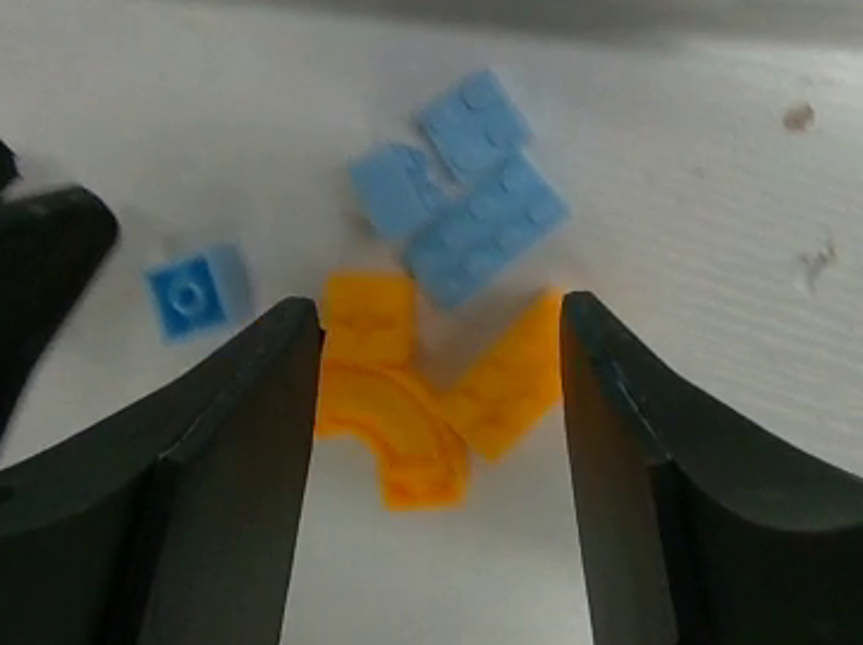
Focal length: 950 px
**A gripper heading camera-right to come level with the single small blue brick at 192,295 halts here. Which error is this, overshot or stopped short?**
Overshot

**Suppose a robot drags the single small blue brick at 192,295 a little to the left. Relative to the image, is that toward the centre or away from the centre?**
Away from the centre

